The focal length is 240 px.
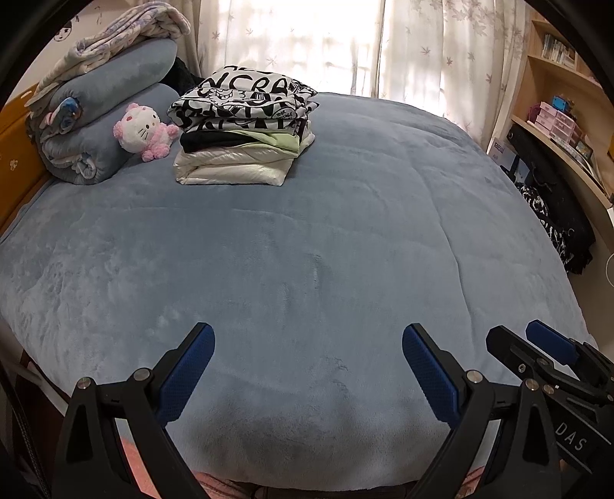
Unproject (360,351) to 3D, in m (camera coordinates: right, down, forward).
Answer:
(0.060, 0.100, 0.239)

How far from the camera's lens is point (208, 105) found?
0.37m

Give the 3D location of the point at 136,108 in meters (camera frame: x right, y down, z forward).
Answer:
(-0.548, -0.489, 0.490)

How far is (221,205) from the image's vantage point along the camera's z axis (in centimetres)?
38.6

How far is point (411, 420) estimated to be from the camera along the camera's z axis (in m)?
0.18

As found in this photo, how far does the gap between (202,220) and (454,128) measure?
121.7 centimetres

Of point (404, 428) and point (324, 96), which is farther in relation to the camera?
point (324, 96)

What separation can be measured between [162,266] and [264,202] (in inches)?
7.82

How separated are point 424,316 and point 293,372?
17.6cm

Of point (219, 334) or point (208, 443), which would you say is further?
point (219, 334)

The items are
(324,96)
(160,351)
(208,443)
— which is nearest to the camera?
(208,443)

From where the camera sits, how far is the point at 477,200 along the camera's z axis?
0.48 metres

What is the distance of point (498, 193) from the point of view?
532 mm

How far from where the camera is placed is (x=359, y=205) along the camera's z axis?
0.40 m

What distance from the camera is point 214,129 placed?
383 mm

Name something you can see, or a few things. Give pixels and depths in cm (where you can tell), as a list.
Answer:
- shelves (538, 78)
- pink plush toy (144, 131): 51.7 cm
- rolled blue blankets (108, 127)
- bed (345, 230): 35.9 cm

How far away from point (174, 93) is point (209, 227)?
3.009 feet

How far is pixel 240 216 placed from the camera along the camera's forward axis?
36.8 centimetres
